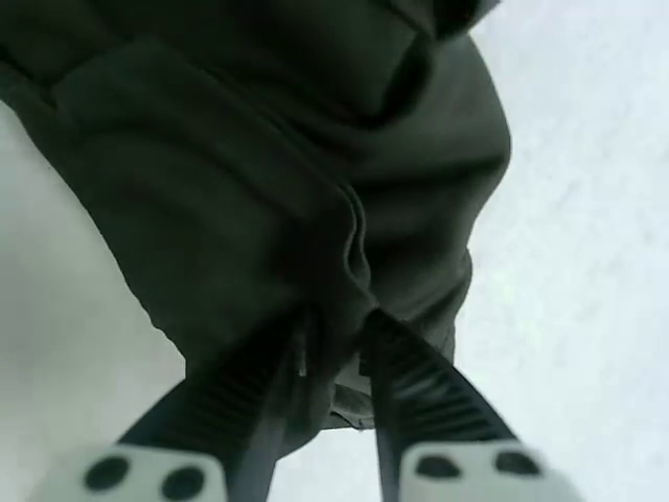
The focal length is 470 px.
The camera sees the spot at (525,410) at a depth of 17.8 centimeters.
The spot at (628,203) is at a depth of 15.7 centimeters.
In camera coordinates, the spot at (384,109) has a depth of 14.3 centimeters.
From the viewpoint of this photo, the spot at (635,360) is 17.2 centimeters away.
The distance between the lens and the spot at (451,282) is 15.8 centimeters.
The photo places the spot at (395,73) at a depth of 14.0 centimeters.
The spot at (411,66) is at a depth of 13.9 centimeters.
